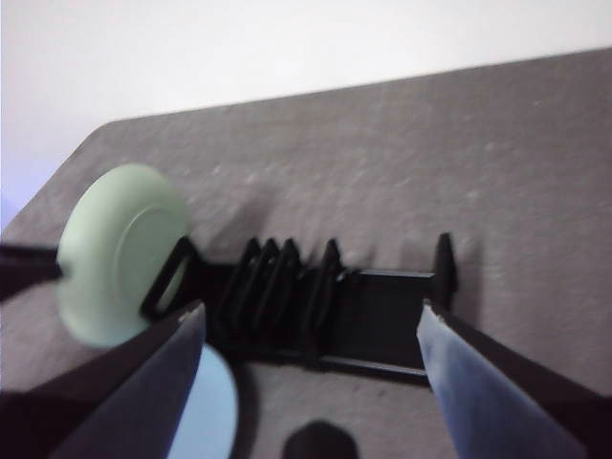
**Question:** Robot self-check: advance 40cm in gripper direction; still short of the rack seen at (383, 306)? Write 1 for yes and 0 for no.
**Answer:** 0

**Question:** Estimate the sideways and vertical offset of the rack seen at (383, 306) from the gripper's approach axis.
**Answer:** 7.3cm to the right, 16.2cm down.

